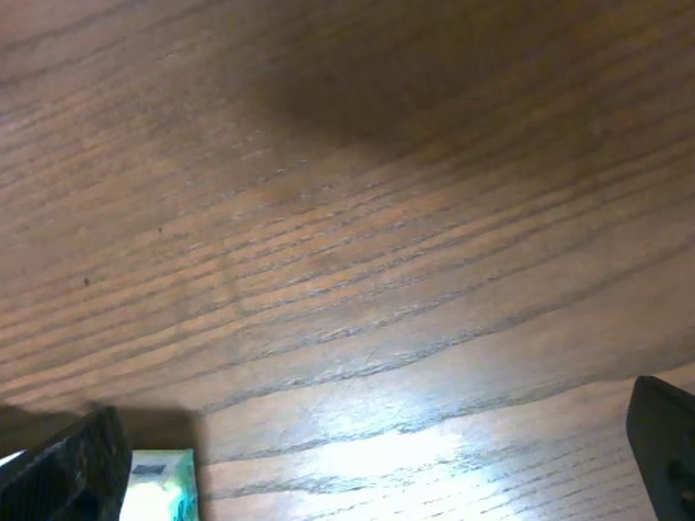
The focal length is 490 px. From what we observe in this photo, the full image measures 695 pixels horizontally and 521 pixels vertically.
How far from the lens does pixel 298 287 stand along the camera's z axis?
0.19 metres

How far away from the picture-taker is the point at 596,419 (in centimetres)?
18.0

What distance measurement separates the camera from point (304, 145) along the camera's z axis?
0.18 metres

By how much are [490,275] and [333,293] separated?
0.06m

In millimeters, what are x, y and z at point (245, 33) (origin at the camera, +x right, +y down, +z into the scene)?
(-38, -84, 182)

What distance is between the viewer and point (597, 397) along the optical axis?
179 mm

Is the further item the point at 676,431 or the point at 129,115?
the point at 129,115

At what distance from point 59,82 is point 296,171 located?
10.0 centimetres

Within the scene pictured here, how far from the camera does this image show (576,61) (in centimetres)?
16.9

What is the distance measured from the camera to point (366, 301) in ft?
0.61

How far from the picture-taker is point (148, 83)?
188 millimetres

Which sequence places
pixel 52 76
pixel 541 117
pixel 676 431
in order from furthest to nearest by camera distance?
pixel 52 76 > pixel 541 117 > pixel 676 431

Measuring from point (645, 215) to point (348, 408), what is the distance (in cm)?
13.1

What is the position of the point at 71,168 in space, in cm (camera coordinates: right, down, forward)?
(-10.8, -3.6, 19.5)

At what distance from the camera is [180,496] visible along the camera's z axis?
0.599 feet

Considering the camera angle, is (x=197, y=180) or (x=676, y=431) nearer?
(x=676, y=431)

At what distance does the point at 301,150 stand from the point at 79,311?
4.39 inches

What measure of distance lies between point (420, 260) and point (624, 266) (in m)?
0.07

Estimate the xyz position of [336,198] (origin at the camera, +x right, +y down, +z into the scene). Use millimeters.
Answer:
(-4, -23, 184)

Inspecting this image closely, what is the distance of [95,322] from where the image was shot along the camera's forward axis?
20.0cm

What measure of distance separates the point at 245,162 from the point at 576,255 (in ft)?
0.42

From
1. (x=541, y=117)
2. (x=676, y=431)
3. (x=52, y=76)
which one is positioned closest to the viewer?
(x=676, y=431)
